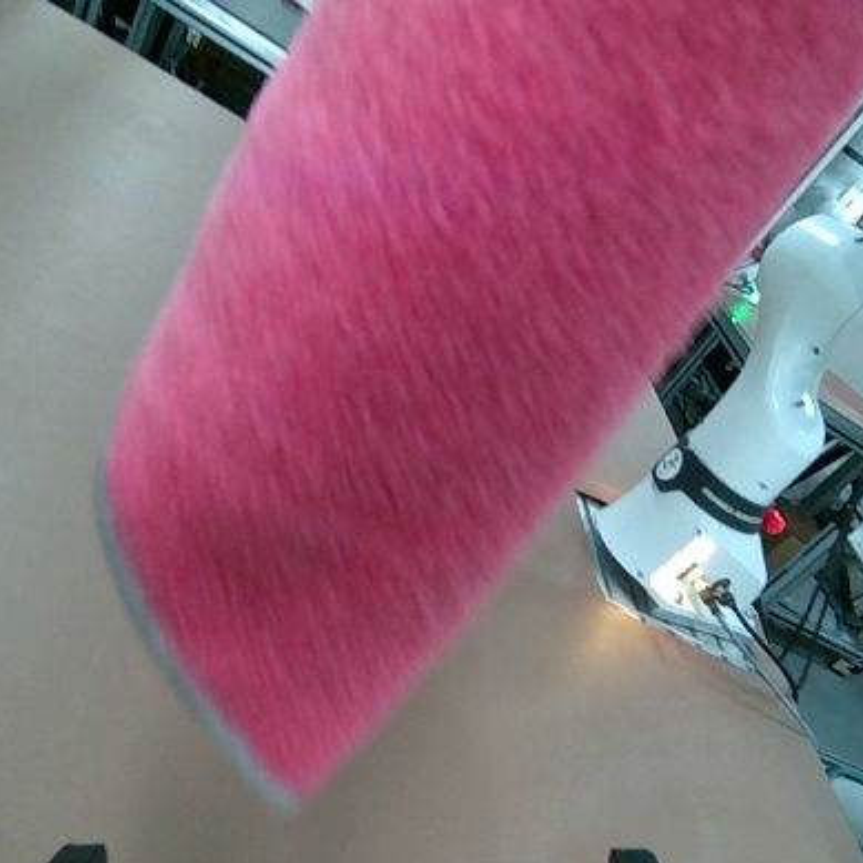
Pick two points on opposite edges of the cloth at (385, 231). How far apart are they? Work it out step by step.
Physical size ≈ 8.9 cm
Edges: (249, 125), (621, 413)
Apparent size = √((621 - 249)² + (413 - 125)²) = 470 px
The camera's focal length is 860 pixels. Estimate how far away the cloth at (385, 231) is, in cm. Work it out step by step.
Depth = focal length × physical size / apparent size = 860 × 8.9 / 470 = 16.3 cm
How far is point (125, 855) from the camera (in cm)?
44.1
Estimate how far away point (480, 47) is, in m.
0.137
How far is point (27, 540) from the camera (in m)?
0.550
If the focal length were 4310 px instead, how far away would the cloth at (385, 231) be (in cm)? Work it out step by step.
Depth = focal length × physical size / apparent size = 4310 × 8.9 / 470 = 81.6 cm
